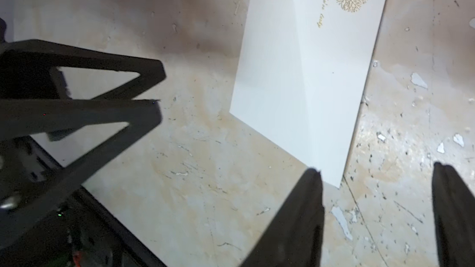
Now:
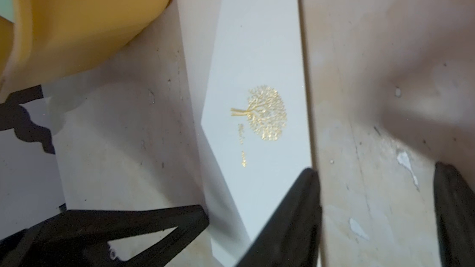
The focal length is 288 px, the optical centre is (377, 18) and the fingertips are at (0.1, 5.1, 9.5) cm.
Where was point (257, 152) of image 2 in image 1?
[335, 18]
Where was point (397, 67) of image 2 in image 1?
out of view
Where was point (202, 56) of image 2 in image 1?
out of view
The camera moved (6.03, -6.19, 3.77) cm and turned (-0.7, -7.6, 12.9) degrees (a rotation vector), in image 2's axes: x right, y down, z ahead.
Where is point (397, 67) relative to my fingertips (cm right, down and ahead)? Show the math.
Match in image 1: out of view, so can't triangulate
Depth ≈ 10.3 cm
Right of the camera ≈ 0.7 cm
Down from the camera ≈ 1.6 cm
Offset = (right, down, depth) − fingertips = (0.7, 1.6, 10.3) − (0.1, 5.1, 9.5) = (0.6, -3.5, 0.8) cm
Between the fingers? no
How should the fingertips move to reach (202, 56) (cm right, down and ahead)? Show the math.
Match in image 1: out of view, so can't triangulate
Depth ≈ 17.5 cm
Right of the camera = (x − centre x) × depth ÷ focal length = (202 − 377) × 17.5 ÷ 288 = -10.6 cm
Down from the camera = (y − centre y) × depth ÷ focal length = (56 − 18) × 17.5 ÷ 288 = 2.3 cm
Offset = (right, down, depth) − fingertips = (-10.6, 2.3, 17.5) − (0.1, 5.1, 9.5) = (-10.7, -2.8, 8.0) cm
Between the fingers? no
